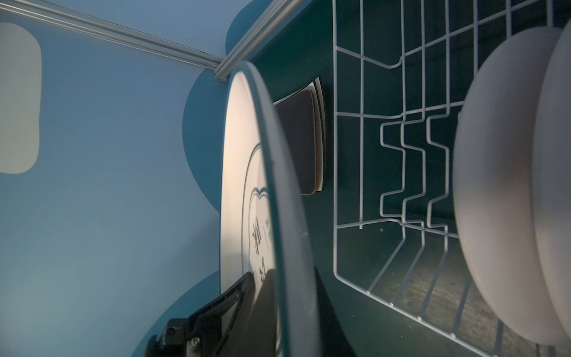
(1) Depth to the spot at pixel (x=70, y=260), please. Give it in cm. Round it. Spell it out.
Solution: Fifty centimetres
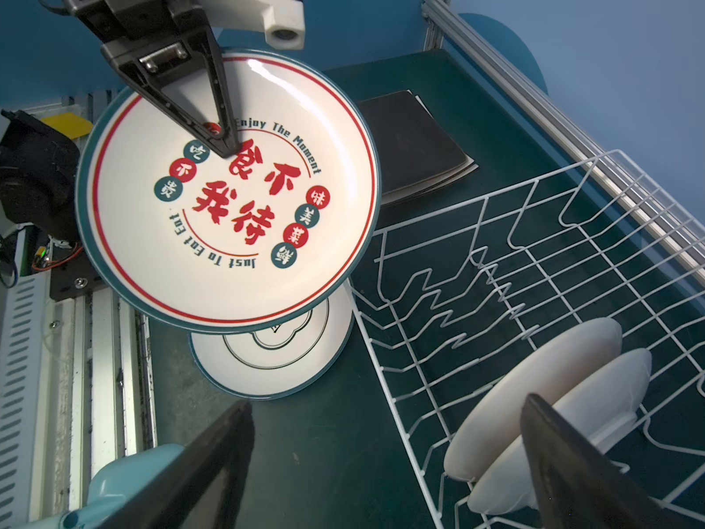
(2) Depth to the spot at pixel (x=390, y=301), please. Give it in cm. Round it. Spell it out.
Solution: Forty-one centimetres
